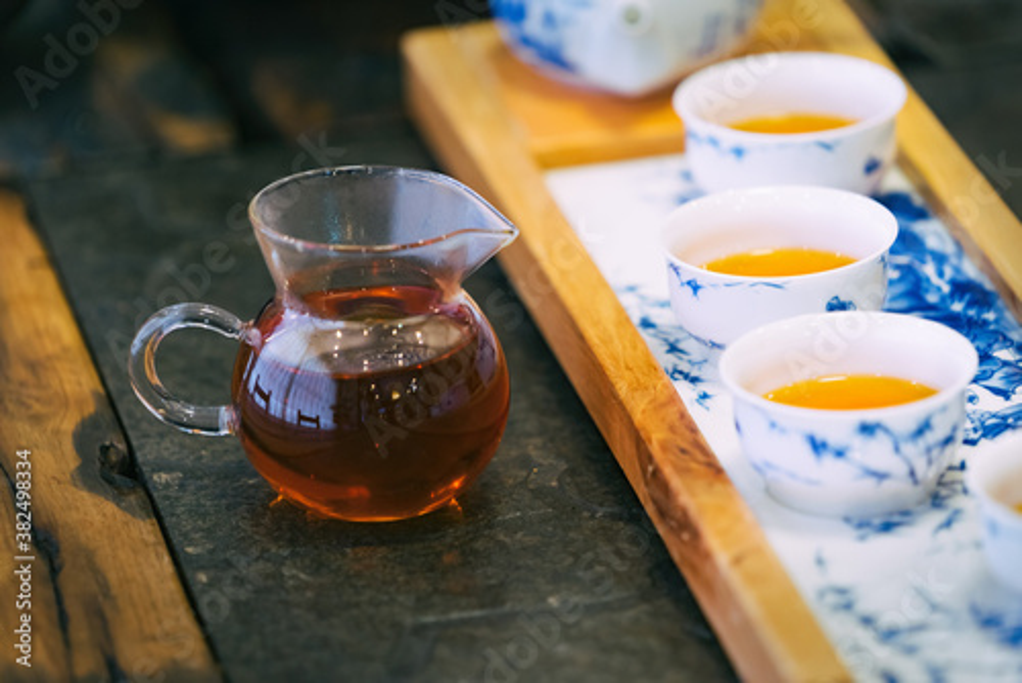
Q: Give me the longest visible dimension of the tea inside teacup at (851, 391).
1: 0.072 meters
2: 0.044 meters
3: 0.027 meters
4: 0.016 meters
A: 2
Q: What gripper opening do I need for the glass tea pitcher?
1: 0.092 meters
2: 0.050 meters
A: 1
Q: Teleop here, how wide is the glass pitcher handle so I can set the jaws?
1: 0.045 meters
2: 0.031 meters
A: 2
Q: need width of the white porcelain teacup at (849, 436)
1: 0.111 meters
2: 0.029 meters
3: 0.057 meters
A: 3
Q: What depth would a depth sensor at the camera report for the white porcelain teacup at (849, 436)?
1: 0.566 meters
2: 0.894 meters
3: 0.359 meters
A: 1
